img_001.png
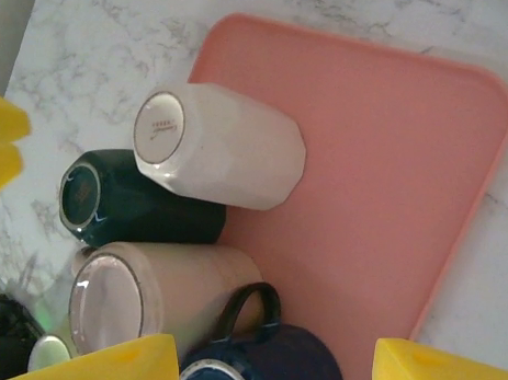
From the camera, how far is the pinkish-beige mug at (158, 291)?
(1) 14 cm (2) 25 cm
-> 2
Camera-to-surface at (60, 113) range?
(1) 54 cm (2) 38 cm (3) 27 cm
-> 1
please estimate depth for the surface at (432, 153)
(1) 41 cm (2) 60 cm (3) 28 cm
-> 3
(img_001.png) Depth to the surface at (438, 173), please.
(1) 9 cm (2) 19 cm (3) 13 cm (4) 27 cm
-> 4
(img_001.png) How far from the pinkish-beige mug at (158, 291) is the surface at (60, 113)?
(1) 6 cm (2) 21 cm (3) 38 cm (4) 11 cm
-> 3
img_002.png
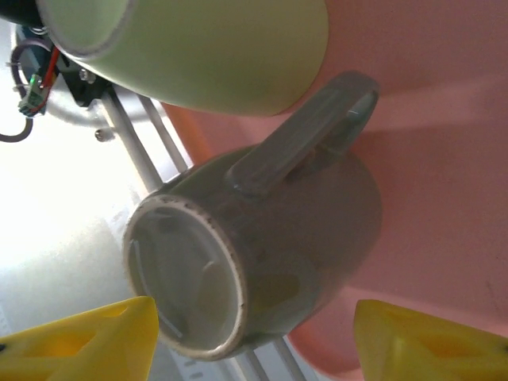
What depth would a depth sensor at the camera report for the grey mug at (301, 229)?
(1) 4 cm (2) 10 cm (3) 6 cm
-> 2
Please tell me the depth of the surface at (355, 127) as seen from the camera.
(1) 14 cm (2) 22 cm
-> 1
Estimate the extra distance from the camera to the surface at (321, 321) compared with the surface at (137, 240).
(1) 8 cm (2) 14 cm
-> 1
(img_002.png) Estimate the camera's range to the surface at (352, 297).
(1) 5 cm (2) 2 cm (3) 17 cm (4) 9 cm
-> 3
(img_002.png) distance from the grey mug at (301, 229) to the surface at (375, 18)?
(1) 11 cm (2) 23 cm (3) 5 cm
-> 1
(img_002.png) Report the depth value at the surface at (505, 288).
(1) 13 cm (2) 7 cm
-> 1
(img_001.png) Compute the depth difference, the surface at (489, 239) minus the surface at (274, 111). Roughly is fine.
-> -7 cm.
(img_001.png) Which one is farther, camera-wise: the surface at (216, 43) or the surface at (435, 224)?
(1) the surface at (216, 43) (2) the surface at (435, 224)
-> 1
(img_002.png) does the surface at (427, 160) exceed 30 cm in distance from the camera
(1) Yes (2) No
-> 2
